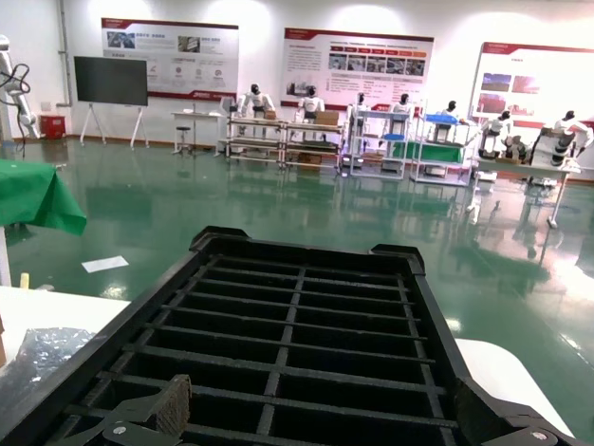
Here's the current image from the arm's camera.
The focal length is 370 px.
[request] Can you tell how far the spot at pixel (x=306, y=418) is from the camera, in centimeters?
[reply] 30.4 centimeters
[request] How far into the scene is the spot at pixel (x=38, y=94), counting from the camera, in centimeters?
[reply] 729.9 centimeters
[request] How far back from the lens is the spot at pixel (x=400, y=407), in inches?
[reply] 12.9 inches
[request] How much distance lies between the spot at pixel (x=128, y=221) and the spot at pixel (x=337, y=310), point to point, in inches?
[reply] 132.6 inches
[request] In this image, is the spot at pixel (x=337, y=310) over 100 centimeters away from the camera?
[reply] no
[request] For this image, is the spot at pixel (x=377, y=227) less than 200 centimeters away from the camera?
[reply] no
